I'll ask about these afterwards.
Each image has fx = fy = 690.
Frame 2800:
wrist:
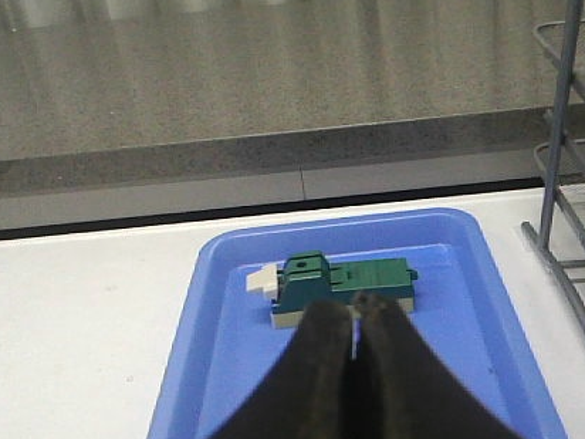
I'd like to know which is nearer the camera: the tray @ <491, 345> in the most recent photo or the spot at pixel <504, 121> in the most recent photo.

tray @ <491, 345> in the most recent photo

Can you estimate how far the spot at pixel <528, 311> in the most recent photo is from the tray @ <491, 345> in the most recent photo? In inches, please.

2.6

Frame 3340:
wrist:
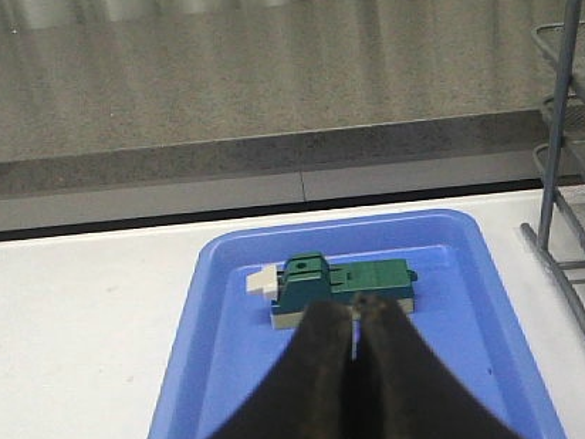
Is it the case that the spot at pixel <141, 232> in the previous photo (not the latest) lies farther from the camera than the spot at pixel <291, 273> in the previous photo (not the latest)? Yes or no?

yes

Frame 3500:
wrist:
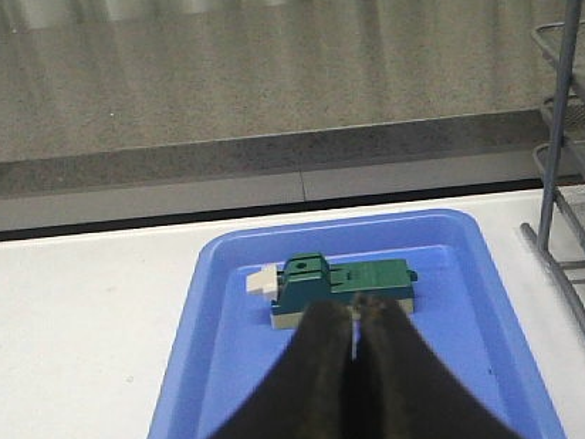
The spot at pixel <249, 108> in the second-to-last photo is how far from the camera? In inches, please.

31.9

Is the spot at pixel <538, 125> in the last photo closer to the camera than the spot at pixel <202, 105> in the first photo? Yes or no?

yes

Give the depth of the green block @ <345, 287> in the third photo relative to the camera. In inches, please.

22.7

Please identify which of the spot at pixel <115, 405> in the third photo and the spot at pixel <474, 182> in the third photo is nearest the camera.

spot at pixel <115, 405> in the third photo

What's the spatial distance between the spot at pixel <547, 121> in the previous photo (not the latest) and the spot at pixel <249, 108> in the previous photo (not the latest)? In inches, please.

13.2

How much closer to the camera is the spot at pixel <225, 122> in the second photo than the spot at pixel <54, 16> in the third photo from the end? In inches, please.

22.2

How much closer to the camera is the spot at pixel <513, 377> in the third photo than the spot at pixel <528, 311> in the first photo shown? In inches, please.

3.6

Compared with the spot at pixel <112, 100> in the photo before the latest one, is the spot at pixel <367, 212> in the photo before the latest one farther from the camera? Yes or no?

no

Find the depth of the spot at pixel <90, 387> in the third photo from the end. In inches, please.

22.6

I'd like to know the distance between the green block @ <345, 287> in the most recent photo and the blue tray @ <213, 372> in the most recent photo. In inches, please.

4.9

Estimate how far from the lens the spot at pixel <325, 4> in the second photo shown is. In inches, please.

48.8

